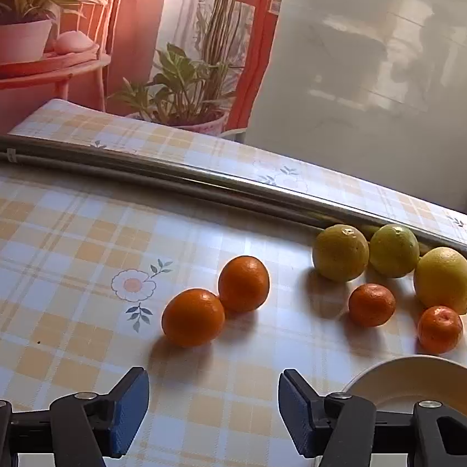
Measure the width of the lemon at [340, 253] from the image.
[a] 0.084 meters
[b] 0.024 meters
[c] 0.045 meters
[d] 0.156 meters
[c]
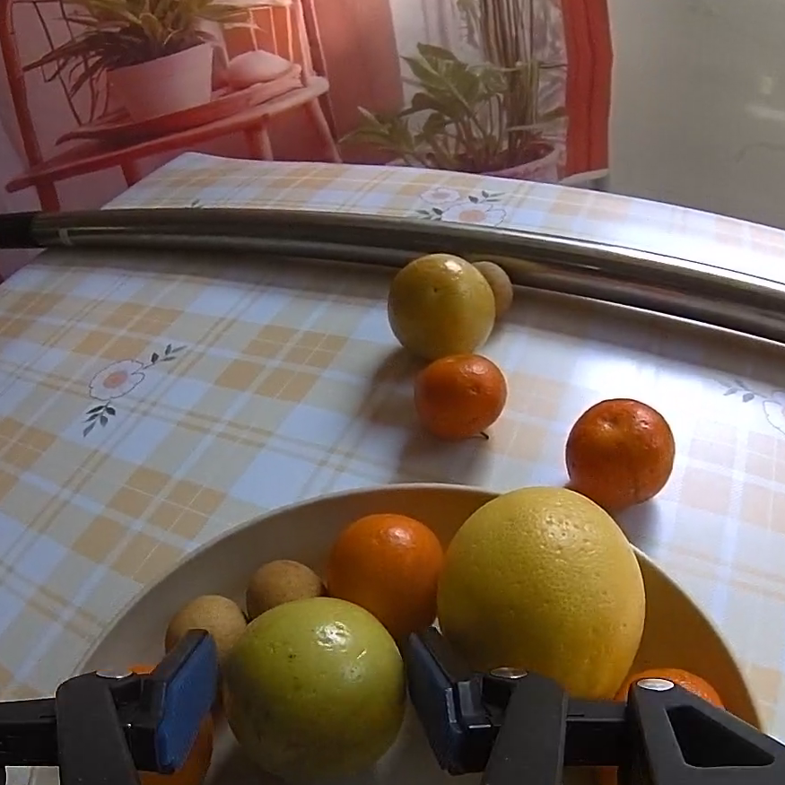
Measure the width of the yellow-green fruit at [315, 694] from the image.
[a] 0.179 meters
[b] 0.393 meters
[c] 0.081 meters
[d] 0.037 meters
[d]
